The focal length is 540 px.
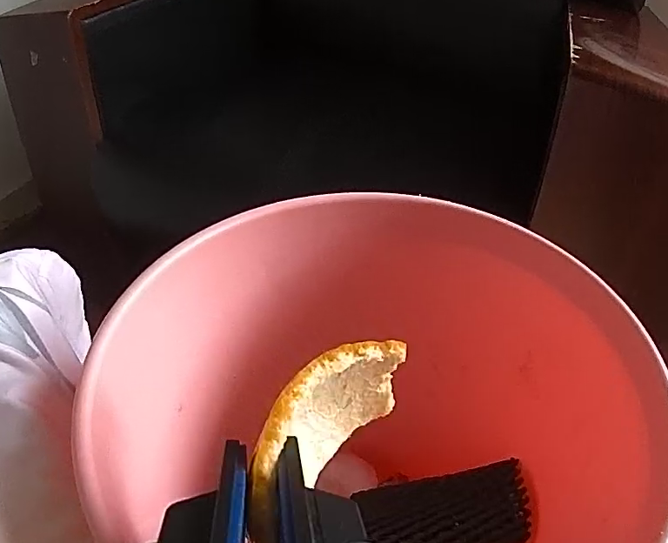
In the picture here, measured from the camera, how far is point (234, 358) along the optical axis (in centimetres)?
26.6

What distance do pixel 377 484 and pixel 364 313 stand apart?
0.14 m

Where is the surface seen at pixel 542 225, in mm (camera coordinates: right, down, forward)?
(194, -45, 472)

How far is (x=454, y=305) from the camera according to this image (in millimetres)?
277

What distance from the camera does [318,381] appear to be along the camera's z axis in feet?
0.40

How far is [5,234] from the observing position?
1069 mm

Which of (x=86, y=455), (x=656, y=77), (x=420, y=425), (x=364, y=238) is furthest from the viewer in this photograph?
(x=656, y=77)

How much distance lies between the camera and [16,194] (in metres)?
1.10

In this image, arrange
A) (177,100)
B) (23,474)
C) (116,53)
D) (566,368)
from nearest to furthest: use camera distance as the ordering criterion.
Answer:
(23,474) → (566,368) → (116,53) → (177,100)

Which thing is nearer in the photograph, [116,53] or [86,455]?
[86,455]

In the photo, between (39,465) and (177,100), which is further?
(177,100)

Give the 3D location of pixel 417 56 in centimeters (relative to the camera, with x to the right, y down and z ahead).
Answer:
(14.7, -36.3, 84.8)

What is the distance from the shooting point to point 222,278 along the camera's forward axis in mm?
242

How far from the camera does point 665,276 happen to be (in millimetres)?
439

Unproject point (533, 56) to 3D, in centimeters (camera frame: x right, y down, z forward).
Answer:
(32.5, -34.4, 76.7)

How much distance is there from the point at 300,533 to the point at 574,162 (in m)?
0.42

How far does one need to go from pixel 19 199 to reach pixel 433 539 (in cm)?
121.0

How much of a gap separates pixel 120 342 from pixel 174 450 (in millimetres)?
71

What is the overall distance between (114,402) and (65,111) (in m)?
0.61

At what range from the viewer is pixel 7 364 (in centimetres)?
20.7

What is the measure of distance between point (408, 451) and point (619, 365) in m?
0.17

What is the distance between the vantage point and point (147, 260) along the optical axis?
0.68m

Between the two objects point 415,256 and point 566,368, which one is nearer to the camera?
point 566,368
